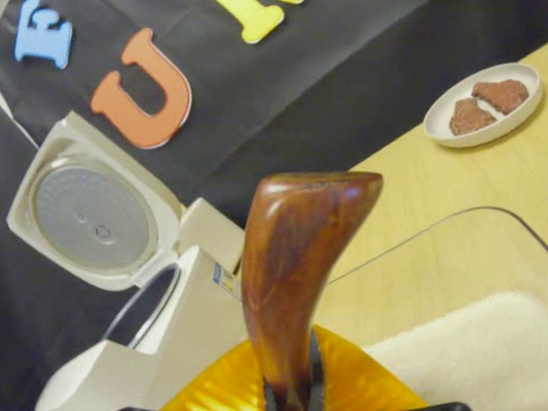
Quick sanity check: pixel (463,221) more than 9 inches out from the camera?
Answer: Yes.
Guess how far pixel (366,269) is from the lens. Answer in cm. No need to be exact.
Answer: About 38 centimeters.
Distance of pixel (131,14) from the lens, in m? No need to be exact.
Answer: About 0.65 meters.
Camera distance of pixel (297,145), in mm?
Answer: About 722 millimeters.
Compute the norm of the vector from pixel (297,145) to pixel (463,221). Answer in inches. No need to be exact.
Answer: About 19 inches.
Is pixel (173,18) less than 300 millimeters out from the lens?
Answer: No.
